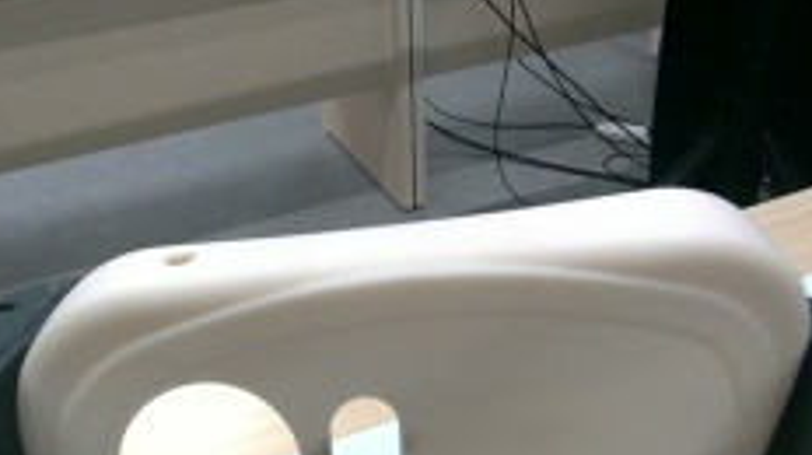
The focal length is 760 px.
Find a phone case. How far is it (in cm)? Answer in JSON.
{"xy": [418, 442], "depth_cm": 7.9}
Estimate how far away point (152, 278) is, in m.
0.07
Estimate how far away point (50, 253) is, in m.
1.90
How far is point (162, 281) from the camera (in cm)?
7.2
